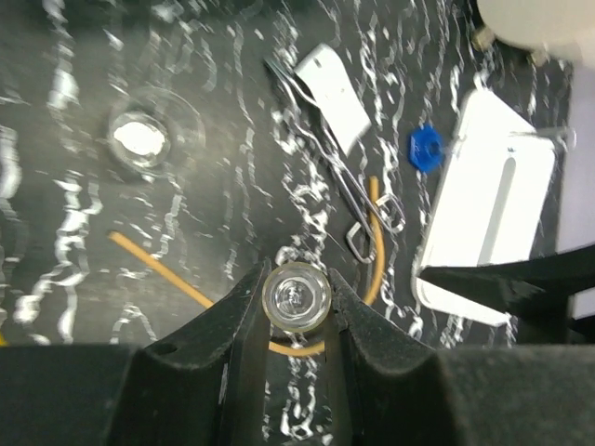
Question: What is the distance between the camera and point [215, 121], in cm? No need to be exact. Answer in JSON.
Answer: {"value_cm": 35}

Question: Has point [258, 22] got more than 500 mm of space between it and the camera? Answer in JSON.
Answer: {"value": false}

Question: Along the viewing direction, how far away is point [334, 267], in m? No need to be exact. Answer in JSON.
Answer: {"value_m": 0.43}

